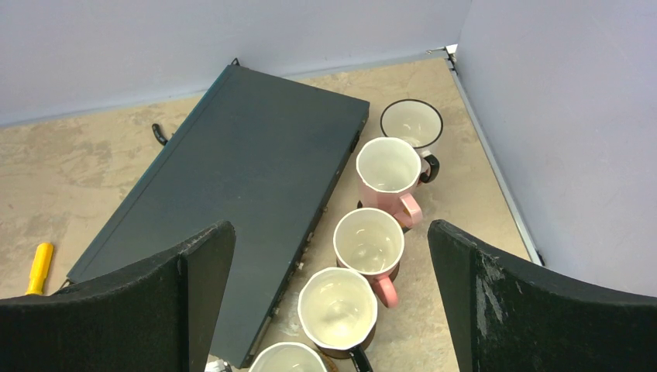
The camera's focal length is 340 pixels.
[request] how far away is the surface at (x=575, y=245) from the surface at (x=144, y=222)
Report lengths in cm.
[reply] 60.3
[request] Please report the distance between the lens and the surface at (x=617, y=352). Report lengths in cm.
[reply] 5.4
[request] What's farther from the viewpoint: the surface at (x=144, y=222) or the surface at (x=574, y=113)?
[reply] surface at (x=144, y=222)
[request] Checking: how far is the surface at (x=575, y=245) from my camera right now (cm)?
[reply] 44.0
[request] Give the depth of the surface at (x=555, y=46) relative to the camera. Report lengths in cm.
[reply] 42.7
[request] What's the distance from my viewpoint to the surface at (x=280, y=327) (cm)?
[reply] 45.8
